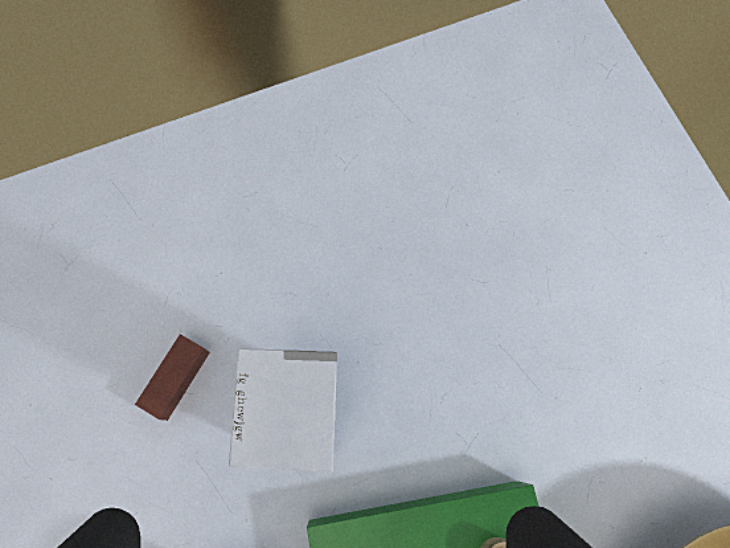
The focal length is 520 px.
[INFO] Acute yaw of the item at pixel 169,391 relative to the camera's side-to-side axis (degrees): 62
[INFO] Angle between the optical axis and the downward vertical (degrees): 18
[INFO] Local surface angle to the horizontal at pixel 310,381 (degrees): 0
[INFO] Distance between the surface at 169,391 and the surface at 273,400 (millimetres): 214
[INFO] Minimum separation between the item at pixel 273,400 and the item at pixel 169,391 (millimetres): 71
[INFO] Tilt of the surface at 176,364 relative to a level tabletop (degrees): 0
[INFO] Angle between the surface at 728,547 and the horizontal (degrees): 45
